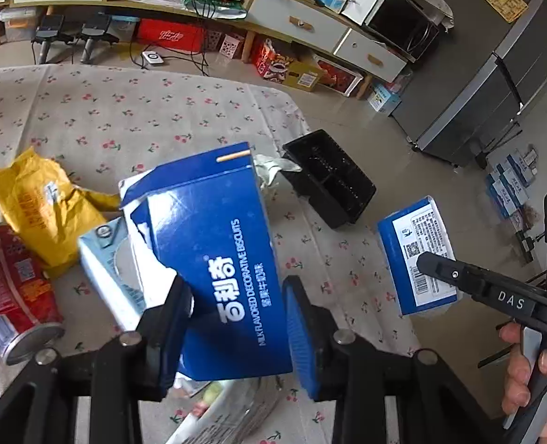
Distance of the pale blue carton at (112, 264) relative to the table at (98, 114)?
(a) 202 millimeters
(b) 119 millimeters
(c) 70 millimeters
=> (a) 202 millimeters
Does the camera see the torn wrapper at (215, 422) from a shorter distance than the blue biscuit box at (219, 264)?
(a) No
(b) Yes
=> (a) No
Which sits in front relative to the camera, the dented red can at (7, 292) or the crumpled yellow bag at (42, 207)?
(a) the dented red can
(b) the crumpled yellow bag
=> (a) the dented red can
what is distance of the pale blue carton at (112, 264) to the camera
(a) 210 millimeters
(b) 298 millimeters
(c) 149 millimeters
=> (c) 149 millimeters
